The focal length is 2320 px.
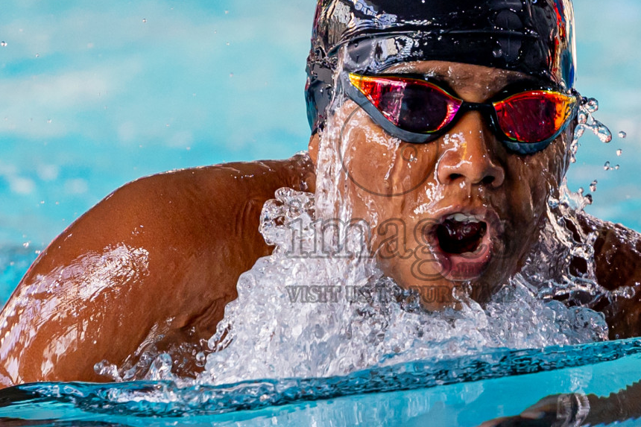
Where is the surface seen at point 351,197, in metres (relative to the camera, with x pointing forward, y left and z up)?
(3.77, -0.05, 0.03)

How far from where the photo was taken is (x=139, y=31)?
11.4 metres

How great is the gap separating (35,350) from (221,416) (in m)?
0.87

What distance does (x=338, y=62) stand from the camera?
150 inches

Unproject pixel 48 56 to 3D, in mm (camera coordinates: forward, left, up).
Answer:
(10864, 1267, 734)

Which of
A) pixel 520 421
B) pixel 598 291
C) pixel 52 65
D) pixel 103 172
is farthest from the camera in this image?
pixel 52 65

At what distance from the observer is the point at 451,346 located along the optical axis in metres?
3.77

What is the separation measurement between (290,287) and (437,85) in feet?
1.65

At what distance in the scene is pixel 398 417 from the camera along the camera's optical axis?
9.03ft

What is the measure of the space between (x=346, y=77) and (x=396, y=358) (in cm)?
46

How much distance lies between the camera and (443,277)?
3.64 meters

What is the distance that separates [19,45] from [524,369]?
26.9ft

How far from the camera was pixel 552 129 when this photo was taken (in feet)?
12.1

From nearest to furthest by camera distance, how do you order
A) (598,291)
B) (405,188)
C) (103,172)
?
(405,188) → (598,291) → (103,172)

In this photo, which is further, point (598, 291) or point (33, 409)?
point (598, 291)

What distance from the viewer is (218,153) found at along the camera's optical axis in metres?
9.57

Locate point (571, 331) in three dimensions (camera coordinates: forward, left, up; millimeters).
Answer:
(4150, -450, -213)

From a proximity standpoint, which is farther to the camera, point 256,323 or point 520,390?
point 256,323

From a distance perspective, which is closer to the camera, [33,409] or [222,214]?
[33,409]

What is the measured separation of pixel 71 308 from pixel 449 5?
75 cm

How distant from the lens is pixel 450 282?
3.68 m

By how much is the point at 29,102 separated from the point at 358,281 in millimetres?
6222

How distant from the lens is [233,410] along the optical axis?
9.35 ft
